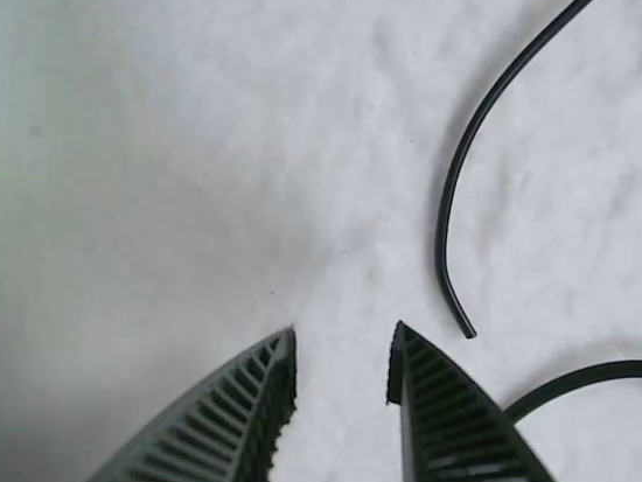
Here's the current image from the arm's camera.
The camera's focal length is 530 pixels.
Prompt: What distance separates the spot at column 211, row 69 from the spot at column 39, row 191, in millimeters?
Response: 67 millimeters.

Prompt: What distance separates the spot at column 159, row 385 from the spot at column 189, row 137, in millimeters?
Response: 78 millimeters.

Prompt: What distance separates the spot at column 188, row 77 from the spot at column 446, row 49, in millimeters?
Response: 77 millimeters.

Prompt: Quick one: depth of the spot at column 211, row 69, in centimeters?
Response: 16.1 centimeters.

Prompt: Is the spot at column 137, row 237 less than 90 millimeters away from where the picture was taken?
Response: No.

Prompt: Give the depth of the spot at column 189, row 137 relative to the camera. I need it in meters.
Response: 0.162 meters.

